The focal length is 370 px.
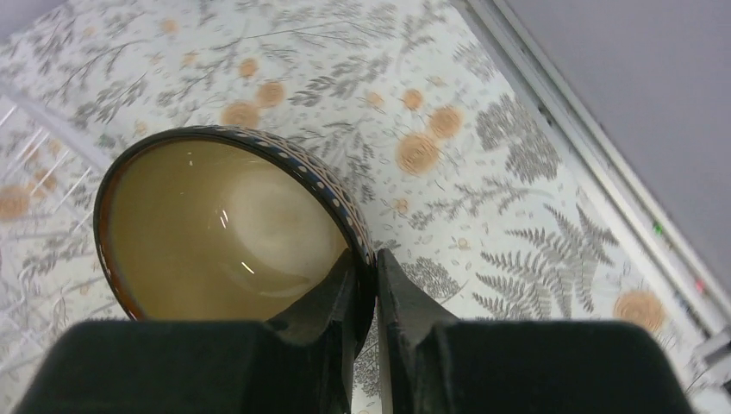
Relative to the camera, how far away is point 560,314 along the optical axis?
324 mm

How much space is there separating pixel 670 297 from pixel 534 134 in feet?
0.601

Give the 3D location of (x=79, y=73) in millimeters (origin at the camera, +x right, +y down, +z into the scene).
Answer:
(-316, -150, 402)

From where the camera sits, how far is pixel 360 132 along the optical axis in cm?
36.3

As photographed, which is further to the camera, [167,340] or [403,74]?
[403,74]

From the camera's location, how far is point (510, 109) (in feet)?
1.156

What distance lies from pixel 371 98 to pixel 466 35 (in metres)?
0.113

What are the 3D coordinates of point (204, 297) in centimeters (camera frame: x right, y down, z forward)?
(-7.4, 3.9, 16.7)

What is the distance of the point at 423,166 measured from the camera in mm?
353

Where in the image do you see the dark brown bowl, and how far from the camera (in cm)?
(215, 234), 16.9 cm

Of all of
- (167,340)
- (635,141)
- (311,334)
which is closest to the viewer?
(167,340)

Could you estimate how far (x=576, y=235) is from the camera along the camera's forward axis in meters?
0.332

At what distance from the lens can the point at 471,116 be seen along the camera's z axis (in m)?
0.354

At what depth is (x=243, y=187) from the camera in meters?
0.164

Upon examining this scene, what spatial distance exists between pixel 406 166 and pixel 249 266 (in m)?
0.211

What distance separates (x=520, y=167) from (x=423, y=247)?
0.116 m

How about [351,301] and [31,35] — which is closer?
[351,301]

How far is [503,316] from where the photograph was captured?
0.329m
